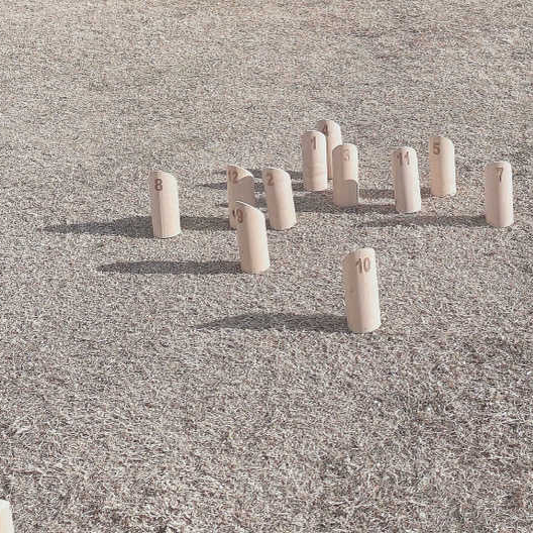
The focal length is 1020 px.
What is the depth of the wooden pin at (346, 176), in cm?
434.4
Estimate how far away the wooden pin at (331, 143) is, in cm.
467.6
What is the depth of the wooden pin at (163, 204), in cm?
417.2
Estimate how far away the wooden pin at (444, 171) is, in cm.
438.3
